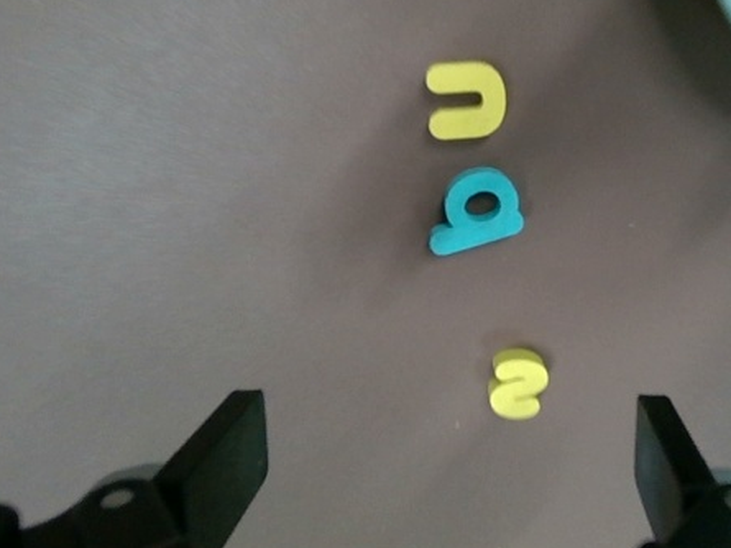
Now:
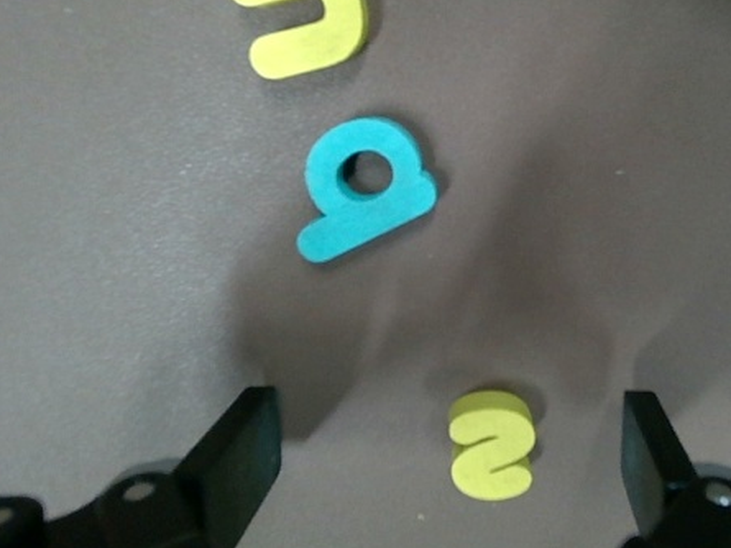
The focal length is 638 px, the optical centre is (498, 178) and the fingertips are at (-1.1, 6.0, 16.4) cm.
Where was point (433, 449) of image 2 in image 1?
[477, 380]
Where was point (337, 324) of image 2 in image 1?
[438, 292]
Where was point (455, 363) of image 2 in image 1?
[505, 328]
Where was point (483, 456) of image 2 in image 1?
[513, 390]
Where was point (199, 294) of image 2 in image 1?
[355, 258]
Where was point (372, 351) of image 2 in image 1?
[453, 312]
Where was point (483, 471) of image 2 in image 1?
[510, 399]
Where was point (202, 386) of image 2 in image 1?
[339, 317]
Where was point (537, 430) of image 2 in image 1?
[550, 378]
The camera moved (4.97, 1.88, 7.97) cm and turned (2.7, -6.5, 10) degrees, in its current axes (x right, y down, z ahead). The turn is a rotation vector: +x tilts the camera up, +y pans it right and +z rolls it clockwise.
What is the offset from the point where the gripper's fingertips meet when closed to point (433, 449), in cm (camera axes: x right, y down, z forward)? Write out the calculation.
In image 1: (477, 380)
Lens distortion: small
Corrected for the turn = (477, 380) rotated by (-2.7, 6.5, -10) degrees = (588, 409)
Parallax in x = 588 - 433 = 155 px
Pixels from centre = 588 - 498 = 90 px
Depth = (focal length * move right - pixels from centre * move ahead) / parallax = (638 * 4.97 - 90 * 7.97) / 155 = (3170.86 - 717.3) / 155 = 2453.56 / 155 = 15.8 cm
Right of the camera = (x - centre x) * depth / focal length = (433 - 498) * 15.8 / 638 = -1.6 cm
Down from the camera = (y - centre y) * depth / focal length = (449 - 178) * 15.8 / 638 = 6.7 cm
Offset = (right, down, depth) - fingertips = (-1.6, 6.7, 15.8) - (-1.1, 6.0, 16.4) = (-0.5, 0.7, -0.6) cm
Between the fingers? yes
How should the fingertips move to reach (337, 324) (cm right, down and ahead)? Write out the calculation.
In image 1: (438, 292)
Lens distortion: small
Corrected for the turn = (438, 292) rotated by (-2.7, 6.5, -10) degrees = (533, 325)
Parallax in x = 533 - 337 = 196 px
Pixels from centre = 533 - 498 = 35 px
Depth = (focal length * move right - pixels from centre * move ahead) / parallax = (638 * 4.97 - 35 * 7.97) / 196 = (3170.86 - 278.95) / 196 = 2891.91 / 196 = 14.8 cm
Right of the camera = (x - centre x) * depth / focal length = (337 - 498) * 14.8 / 638 = -3.7 cm
Down from the camera = (y - centre y) * depth / focal length = (324 - 178) * 14.8 / 638 = 3.4 cm
Offset = (right, down, depth) - fingertips = (-3.7, 3.4, 14.8) - (-1.1, 6.0, 16.4) = (-2.6, -2.6, -1.6) cm
Between the fingers? no
